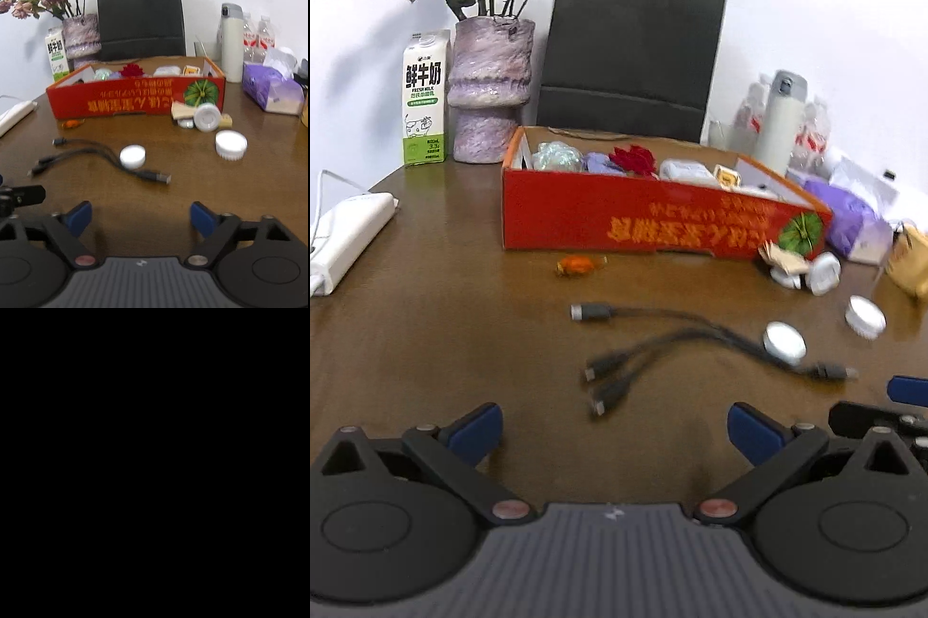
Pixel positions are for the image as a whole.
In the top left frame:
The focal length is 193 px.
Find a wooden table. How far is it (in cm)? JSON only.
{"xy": [271, 192], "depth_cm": 17.2}
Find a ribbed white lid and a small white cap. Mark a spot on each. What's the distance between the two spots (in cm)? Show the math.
Ribbed white lid: pixel (231, 143), depth ~ 21.8 cm
Small white cap: pixel (132, 156), depth ~ 22.6 cm
Gap across the image ~ 12.2 cm
Depth gap = 22.6 - 21.8 = 0.8 cm
Total distance = sqrt(gap across the image**2 + depth gap**2) = sqrt(12.2**2 + 0.8**2) = 12.2 cm
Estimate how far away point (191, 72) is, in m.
0.427
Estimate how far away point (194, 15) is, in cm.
48.5
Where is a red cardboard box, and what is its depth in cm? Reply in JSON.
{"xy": [136, 99], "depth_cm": 31.5}
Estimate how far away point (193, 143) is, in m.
0.255
